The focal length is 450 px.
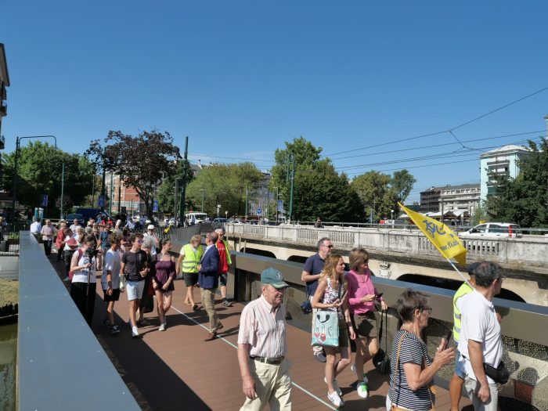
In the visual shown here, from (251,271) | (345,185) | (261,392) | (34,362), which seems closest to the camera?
(34,362)

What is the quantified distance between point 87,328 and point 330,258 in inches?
96.3

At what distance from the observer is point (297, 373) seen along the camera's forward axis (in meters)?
5.64

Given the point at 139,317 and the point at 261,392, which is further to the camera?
the point at 139,317

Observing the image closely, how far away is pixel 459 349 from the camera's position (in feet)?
11.9

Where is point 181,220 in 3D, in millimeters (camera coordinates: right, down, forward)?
(-6811, 1092, 33125)

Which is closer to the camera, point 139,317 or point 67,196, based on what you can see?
point 139,317

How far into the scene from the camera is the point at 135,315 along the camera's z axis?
748 centimetres

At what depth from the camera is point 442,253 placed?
4.53 metres

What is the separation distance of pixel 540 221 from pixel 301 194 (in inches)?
1526

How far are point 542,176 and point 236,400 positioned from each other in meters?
28.8

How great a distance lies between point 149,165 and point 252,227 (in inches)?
379

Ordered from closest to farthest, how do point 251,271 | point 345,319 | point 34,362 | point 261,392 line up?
point 34,362, point 261,392, point 345,319, point 251,271

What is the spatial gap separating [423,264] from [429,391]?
1800 cm

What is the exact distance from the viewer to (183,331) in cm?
768

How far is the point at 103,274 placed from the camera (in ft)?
25.8

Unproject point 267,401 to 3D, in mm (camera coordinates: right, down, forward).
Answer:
(-52, 1530, 3512)

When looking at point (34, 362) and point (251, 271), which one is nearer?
point (34, 362)

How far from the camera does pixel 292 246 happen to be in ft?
104

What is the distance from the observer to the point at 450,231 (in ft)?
15.1

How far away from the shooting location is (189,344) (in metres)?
6.89

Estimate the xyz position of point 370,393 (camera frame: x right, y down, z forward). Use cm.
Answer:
(107, 208, 500)

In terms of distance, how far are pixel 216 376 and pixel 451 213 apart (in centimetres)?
6216
